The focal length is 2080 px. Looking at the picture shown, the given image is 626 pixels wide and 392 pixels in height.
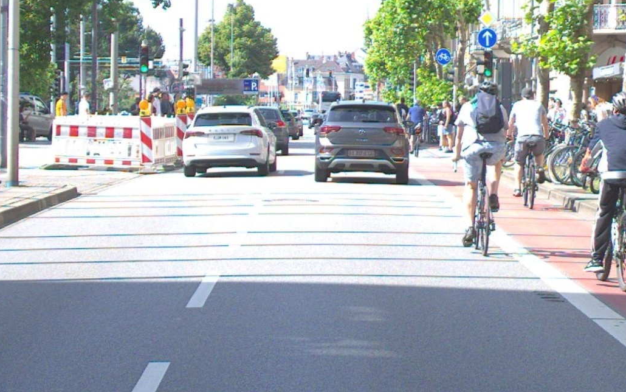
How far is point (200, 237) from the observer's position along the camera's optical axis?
22891 millimetres

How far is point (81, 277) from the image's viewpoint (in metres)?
17.7

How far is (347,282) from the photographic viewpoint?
17.2 meters

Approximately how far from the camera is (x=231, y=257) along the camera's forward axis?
65.5 feet

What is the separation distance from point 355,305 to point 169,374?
3941mm

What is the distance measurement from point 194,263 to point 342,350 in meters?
6.79

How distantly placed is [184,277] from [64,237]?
576 centimetres

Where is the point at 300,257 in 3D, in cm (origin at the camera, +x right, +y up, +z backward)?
(-12, -58, -1990)

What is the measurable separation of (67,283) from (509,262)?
15.4 feet

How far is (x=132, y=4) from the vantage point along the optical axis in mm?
75081

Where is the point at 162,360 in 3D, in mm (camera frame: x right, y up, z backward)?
(-864, -940, -12087)

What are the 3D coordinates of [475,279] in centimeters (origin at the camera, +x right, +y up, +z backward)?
(139, -71, -1777)

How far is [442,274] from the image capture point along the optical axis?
59.6 feet

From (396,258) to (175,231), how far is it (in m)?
4.89

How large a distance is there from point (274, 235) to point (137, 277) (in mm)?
5406

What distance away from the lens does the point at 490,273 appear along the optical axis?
60.7ft

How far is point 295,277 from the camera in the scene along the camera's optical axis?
1761cm

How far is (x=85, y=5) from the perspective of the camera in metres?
77.7
